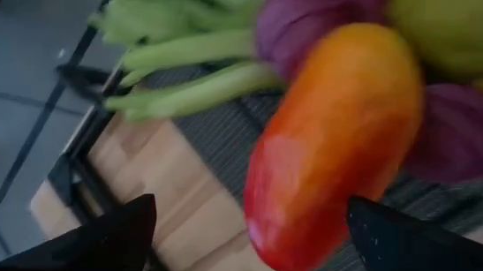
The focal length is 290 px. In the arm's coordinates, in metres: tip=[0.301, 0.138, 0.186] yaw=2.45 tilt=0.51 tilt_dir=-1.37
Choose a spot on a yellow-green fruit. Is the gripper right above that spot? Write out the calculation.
Yellow-green fruit: pixel (455, 30)
Going straight down, the gripper lands at: (319, 173)
Offset right in the image ≈ 0.073 m
Offset up in the image ≈ 0.075 m
Image right, in the arm's axes = (cos(yaw), sin(yaw)) = (cos(2.45), sin(2.45)) = (-0.770, 0.638)
Image up, in the arm's axes = (-sin(yaw), cos(yaw)) = (-0.638, -0.770)
Move = offset right × image right + offset up × image up = 0.073 × (-0.770, 0.638) + 0.075 × (-0.638, -0.770) = (-0.104, -0.011) m
New position = tip + move = (0.301, 0.138) + (-0.104, -0.011) = (0.197, 0.127) m
Length of the move = √((-0.104)² + (-0.011)²) = 0.105 m
Lined up (within 0.02 m)? 0.105 ≥ 0.02, so no
